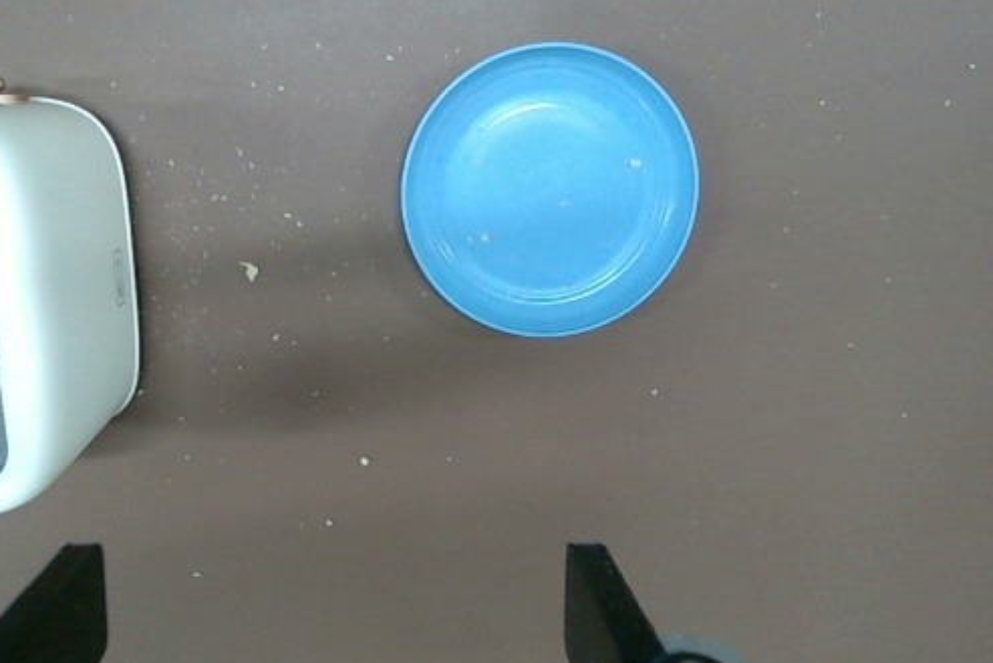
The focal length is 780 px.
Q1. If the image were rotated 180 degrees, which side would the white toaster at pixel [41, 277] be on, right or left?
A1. right

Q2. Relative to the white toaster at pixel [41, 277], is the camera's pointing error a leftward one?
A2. no

